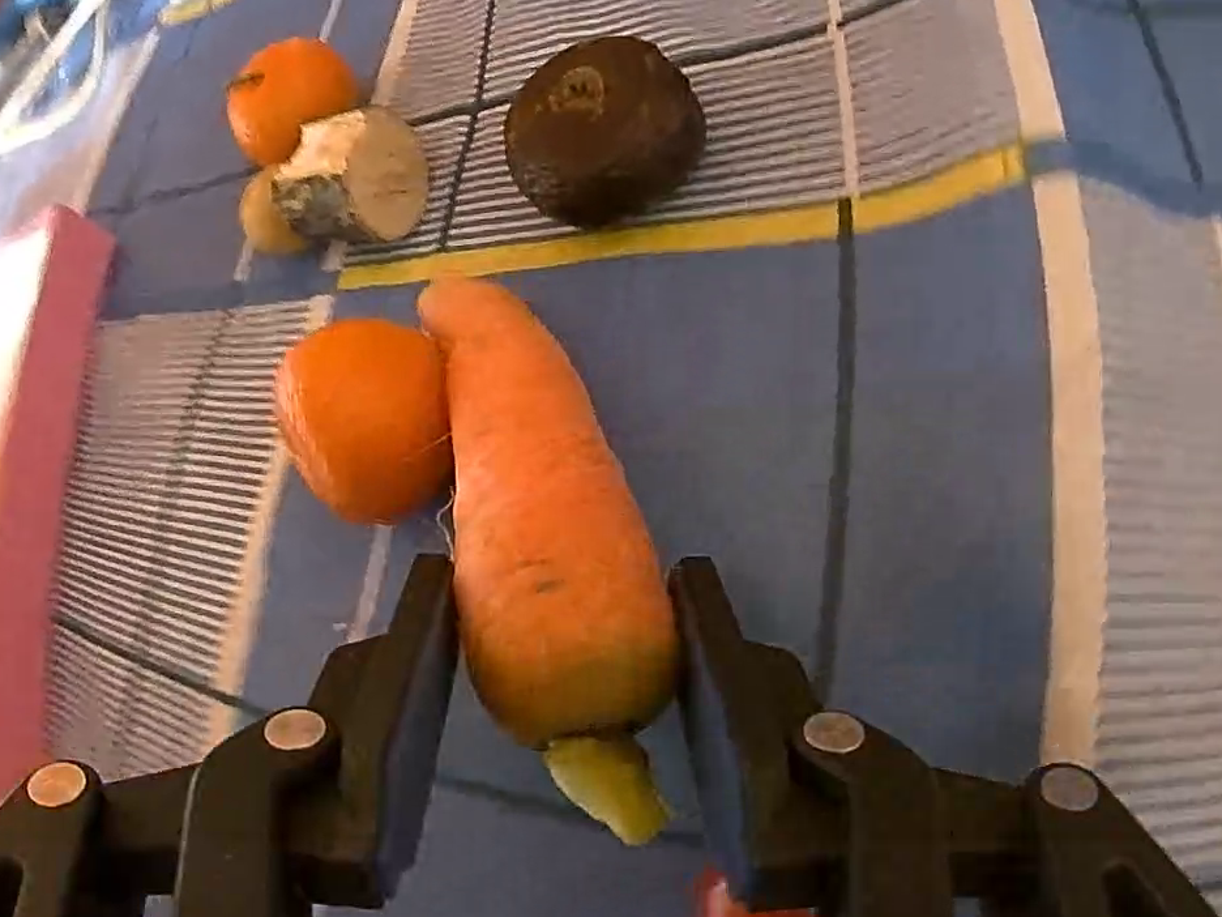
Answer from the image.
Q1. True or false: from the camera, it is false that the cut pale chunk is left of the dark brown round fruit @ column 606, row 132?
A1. false

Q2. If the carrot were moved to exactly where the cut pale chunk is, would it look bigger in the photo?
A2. no

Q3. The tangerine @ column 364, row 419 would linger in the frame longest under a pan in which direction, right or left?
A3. left

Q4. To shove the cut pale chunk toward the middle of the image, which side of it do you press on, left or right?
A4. left

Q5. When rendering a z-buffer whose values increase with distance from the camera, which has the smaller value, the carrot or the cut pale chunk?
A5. the carrot

